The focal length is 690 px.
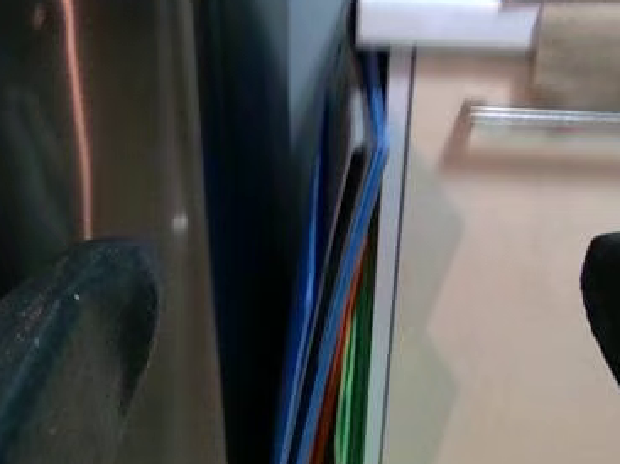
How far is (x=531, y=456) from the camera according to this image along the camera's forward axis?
2.557ft

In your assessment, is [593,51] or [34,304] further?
[593,51]

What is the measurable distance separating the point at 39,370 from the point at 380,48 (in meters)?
0.53

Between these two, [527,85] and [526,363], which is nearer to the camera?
[527,85]

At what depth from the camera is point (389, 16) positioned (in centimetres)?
53.1

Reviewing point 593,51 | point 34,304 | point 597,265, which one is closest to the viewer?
point 34,304

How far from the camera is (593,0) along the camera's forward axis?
1.670 ft

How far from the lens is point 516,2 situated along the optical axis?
515 mm

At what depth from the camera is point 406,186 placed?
61.7 cm

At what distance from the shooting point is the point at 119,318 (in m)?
0.09

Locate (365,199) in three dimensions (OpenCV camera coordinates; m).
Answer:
(0.042, -0.024, 0.517)

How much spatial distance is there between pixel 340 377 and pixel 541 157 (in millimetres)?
272

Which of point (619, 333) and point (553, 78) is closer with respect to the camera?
point (619, 333)

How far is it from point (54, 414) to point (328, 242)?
1.547 feet

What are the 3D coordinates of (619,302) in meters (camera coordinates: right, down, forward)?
(0.042, 0.010, 0.093)

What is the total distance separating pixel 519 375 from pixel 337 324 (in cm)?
25.0

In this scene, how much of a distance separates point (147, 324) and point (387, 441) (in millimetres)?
735

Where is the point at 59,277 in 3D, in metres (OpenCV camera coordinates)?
(-0.028, 0.005, 0.079)

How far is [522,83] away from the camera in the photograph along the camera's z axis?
55.0 centimetres

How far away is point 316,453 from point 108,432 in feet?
2.06

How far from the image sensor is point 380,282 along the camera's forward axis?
0.68 m

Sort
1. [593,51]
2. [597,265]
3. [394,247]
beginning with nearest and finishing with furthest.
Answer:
[597,265], [593,51], [394,247]

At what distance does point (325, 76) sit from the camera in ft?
3.73
